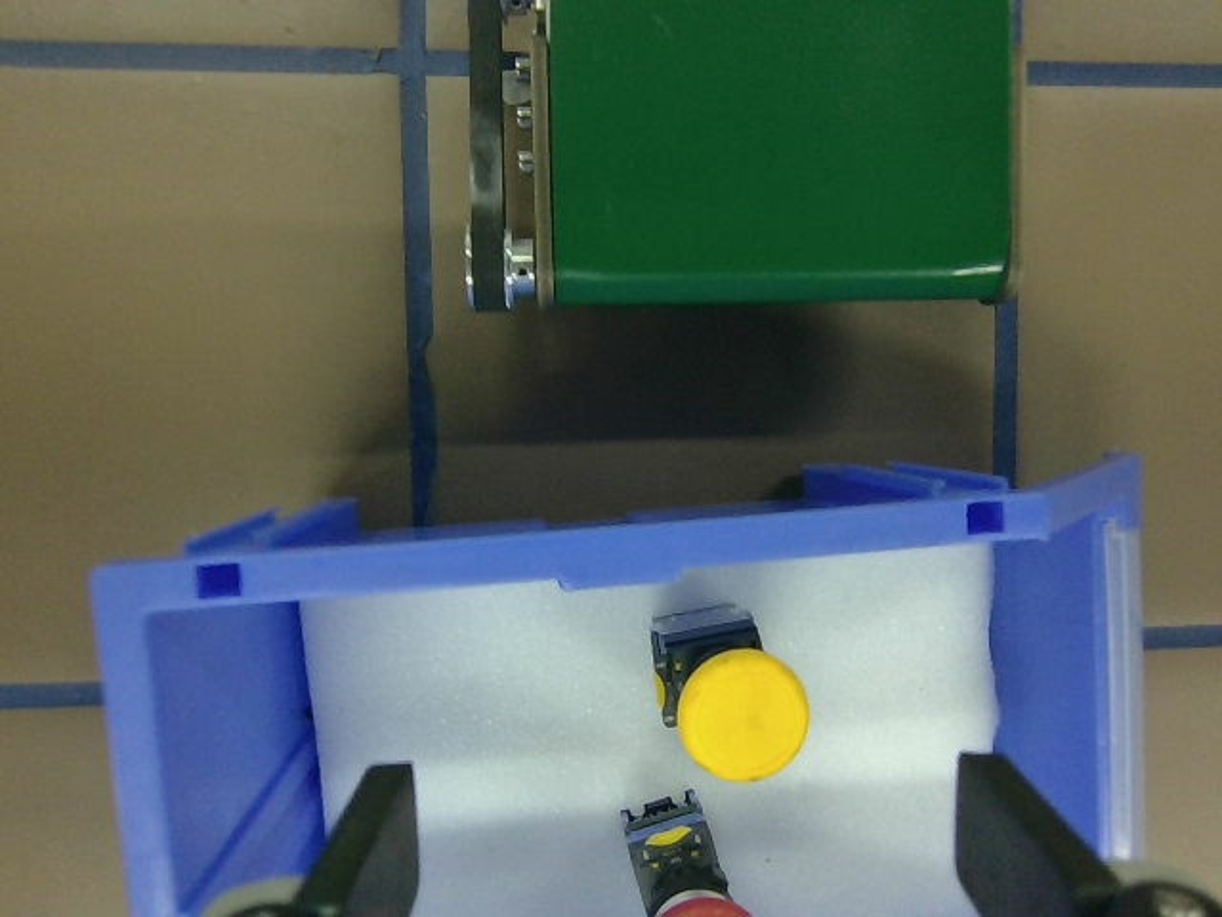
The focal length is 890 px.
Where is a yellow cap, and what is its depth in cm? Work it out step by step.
Pixel: (745, 715)
Endpoints: (678, 715), (808, 715)
Span in pixels = 808 - 678 = 130 px
True span ~ 3.8 cm
Distance = focal length * true span / span in pixels = 890 * 3.8 / 130 = 26.0 cm
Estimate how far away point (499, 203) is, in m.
0.281
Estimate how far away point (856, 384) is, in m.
0.362
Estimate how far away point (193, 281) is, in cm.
33.7
